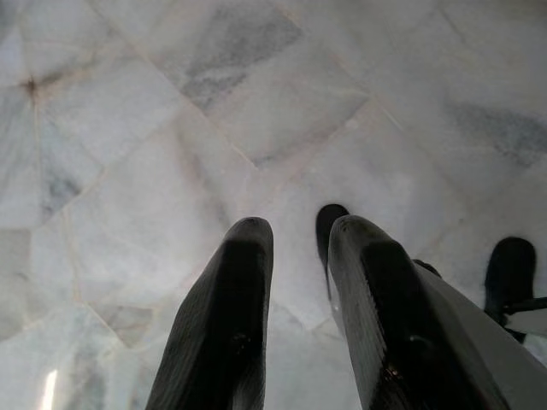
- What's the depth of the pale grey marble floor tiles near (171, 128) in this frame? Tell me briefly.
- Roughly 0.686 m from the viewpoint.
